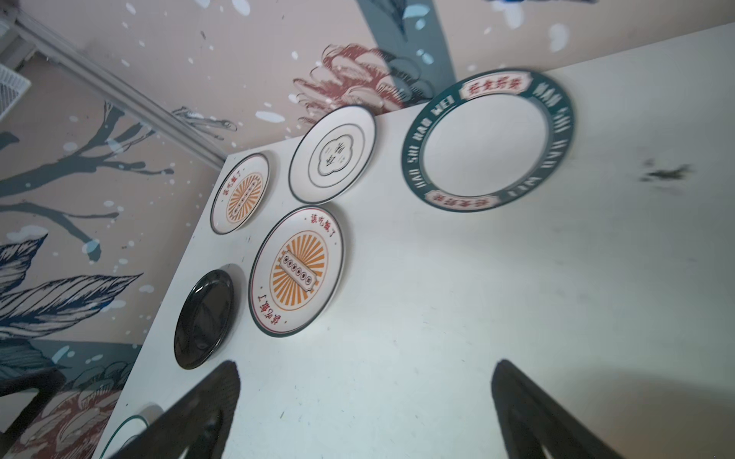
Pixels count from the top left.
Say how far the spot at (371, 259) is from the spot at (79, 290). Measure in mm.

615

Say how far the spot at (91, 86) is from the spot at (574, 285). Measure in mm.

841

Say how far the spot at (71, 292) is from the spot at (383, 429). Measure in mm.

652

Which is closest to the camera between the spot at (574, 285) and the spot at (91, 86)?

spot at (574, 285)

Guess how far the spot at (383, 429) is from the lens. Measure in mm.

244

